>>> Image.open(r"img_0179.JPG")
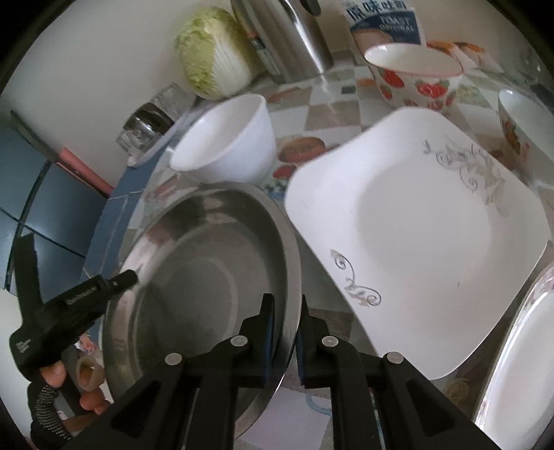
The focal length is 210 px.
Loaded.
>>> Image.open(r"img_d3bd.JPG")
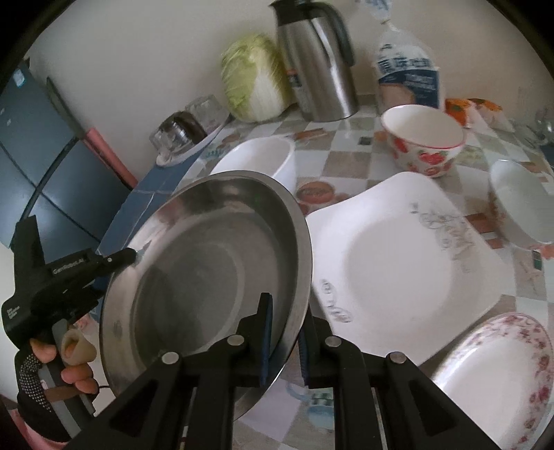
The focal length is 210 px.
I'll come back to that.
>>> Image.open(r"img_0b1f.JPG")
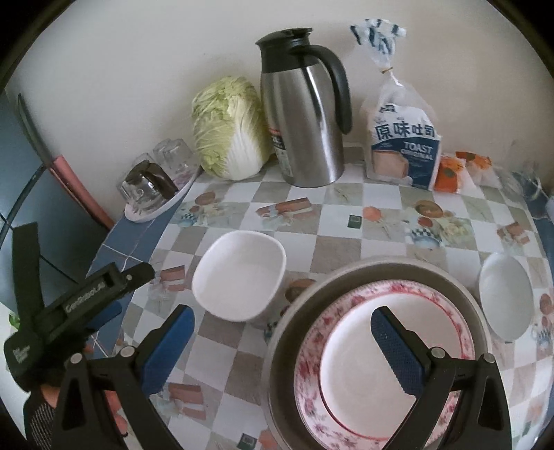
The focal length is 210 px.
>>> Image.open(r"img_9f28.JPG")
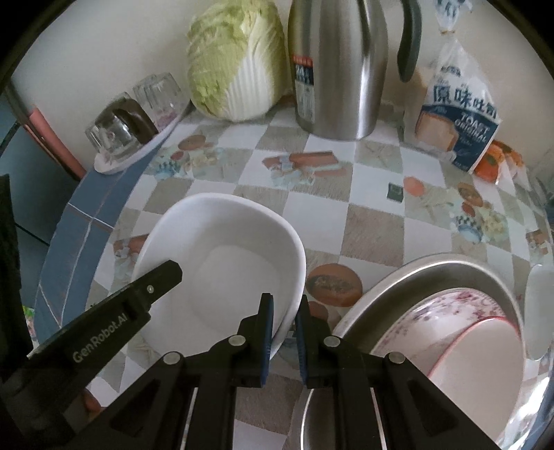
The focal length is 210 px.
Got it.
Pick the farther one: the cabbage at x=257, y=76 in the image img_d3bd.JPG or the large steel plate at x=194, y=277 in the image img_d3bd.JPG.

The cabbage

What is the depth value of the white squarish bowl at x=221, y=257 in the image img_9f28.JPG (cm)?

18 centimetres

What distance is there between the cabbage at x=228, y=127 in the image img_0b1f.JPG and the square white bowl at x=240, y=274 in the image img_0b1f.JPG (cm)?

24 centimetres

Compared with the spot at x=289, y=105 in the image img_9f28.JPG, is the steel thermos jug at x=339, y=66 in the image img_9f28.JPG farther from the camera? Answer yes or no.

No

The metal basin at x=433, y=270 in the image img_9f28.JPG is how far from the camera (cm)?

12 centimetres

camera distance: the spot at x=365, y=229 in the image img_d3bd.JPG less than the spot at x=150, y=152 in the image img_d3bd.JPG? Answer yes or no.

Yes

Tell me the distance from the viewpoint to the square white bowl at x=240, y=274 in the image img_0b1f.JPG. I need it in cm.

30 centimetres

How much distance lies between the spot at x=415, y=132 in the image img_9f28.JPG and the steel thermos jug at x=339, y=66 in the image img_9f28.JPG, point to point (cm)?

14 centimetres

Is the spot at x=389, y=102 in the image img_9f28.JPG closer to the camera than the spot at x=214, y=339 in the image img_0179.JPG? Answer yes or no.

No

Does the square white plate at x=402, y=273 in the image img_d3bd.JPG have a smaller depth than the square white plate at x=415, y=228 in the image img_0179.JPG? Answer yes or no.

No

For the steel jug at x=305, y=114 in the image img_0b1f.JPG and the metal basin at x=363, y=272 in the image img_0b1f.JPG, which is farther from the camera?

The steel jug

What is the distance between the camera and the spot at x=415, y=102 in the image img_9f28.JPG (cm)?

19 centimetres

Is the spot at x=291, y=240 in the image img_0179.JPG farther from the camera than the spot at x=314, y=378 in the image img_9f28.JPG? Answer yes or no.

Yes

